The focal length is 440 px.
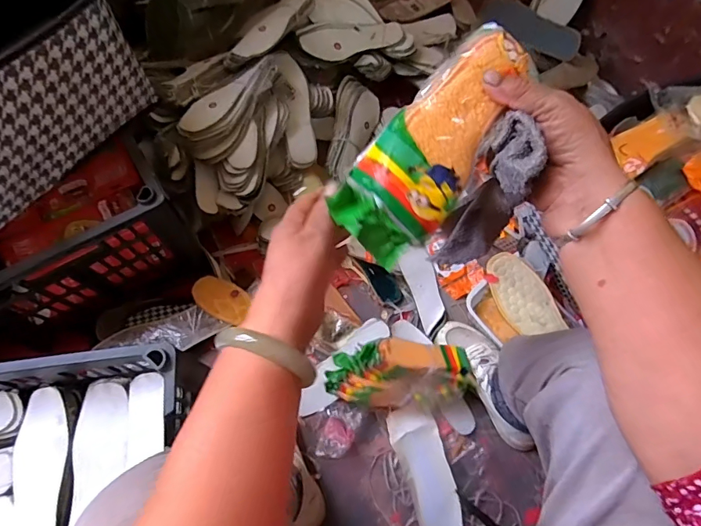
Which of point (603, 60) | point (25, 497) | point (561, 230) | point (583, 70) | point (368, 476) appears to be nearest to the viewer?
point (561, 230)

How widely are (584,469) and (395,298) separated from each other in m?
0.51

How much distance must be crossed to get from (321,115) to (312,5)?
230 mm

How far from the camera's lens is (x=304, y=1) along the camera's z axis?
891 millimetres

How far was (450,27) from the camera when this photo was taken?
3.309 ft

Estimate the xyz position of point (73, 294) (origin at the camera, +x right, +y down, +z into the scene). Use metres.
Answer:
(-0.464, 0.053, 0.737)

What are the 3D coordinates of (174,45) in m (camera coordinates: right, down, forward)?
(-0.365, -0.449, 0.910)

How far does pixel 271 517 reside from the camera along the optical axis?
27.2cm

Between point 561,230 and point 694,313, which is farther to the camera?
point 561,230

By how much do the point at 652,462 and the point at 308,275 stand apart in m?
0.26

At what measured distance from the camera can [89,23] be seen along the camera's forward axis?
52.3cm

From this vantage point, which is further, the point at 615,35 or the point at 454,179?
the point at 615,35

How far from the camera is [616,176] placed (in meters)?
0.30

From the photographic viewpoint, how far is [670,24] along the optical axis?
0.91 metres

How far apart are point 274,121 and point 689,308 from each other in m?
0.73

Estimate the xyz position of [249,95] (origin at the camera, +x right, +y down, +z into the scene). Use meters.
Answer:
(-0.180, -0.301, 0.789)

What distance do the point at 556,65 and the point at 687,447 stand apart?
2.956ft

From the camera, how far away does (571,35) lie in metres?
0.93

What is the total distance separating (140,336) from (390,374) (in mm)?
441

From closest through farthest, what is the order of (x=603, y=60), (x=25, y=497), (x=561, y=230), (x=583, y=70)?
(x=561, y=230) → (x=25, y=497) → (x=583, y=70) → (x=603, y=60)

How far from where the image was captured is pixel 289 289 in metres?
0.30

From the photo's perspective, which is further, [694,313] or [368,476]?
[368,476]

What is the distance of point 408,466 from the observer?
0.72 meters
